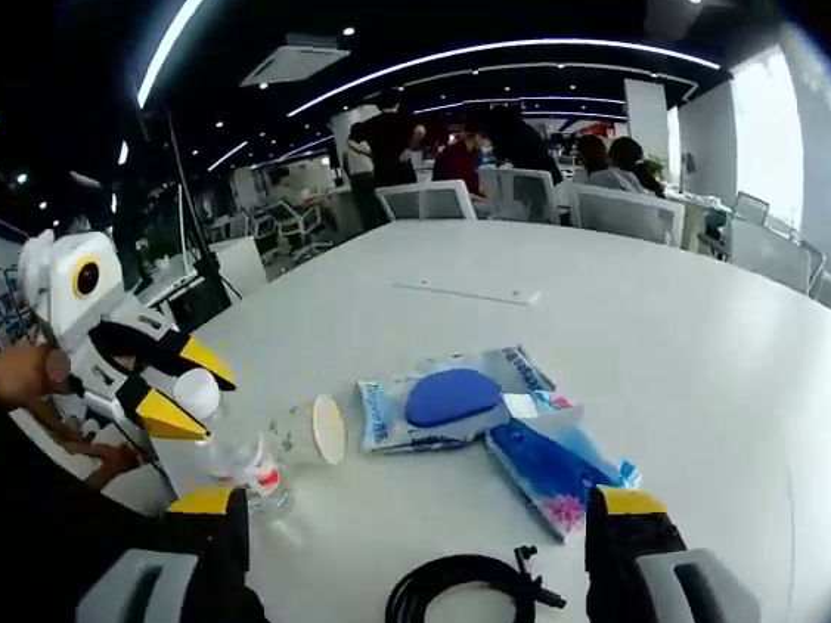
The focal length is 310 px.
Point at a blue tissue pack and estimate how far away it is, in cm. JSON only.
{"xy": [507, 368], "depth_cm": 38.4}
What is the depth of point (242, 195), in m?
4.547
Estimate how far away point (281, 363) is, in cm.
51.8
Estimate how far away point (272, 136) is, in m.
4.287
